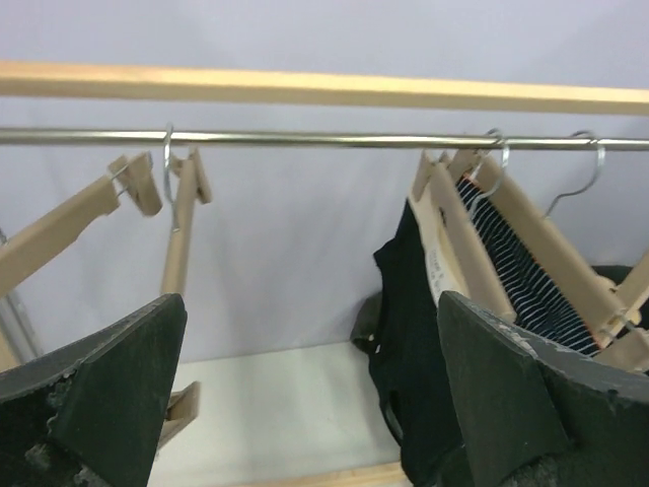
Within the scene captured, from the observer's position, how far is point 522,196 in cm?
37.2

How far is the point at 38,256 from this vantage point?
26.7 centimetres

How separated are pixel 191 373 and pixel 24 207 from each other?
14.88 inches

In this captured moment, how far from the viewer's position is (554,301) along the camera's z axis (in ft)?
1.225

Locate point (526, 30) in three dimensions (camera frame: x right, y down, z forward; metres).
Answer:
(0.250, -0.263, 0.543)

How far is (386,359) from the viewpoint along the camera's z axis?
502mm

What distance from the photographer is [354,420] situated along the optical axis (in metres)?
0.725

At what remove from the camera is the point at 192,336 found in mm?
728

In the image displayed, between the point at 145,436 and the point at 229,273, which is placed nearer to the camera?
the point at 145,436

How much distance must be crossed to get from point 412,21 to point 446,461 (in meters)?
0.450

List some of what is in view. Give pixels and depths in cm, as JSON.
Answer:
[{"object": "metal rail", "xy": [305, 138], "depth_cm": 26.6}]

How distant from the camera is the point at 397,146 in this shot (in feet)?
0.960

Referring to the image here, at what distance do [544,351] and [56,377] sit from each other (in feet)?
0.310

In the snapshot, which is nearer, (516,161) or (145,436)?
(145,436)

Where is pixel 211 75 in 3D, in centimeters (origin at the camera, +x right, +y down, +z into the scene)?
(-6.1, -9.0, 23.4)

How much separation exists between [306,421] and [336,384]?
8.9 centimetres

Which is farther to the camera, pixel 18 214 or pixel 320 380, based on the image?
pixel 320 380

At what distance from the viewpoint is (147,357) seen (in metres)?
0.113
